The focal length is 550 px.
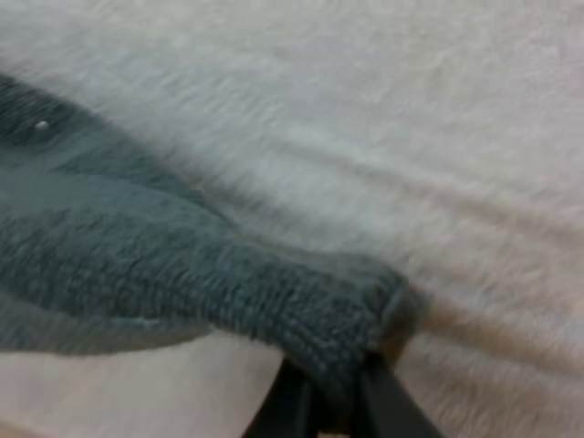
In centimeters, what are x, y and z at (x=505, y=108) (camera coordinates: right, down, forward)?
(13.7, -7.9, 37.1)

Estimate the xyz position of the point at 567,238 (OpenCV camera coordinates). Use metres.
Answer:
(0.169, 0.007, 0.353)

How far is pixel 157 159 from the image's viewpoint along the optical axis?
0.387 metres

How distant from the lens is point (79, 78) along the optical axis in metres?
0.408

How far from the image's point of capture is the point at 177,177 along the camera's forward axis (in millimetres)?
382

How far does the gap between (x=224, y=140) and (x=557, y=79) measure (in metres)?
0.227

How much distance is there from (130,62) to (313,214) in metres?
0.176

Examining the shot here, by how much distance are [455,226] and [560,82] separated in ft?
0.391

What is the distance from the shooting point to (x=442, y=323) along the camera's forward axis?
1.154ft

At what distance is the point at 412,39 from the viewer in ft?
1.266

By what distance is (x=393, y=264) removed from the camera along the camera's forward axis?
36.1 centimetres

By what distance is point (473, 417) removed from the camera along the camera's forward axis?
1.120ft

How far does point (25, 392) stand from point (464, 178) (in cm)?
31.9

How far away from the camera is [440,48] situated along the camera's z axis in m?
0.382

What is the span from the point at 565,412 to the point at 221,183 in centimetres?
26.0

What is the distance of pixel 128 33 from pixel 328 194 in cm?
19.4

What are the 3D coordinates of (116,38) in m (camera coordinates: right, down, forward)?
(-0.134, -0.139, 0.413)

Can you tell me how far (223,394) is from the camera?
34.7 cm
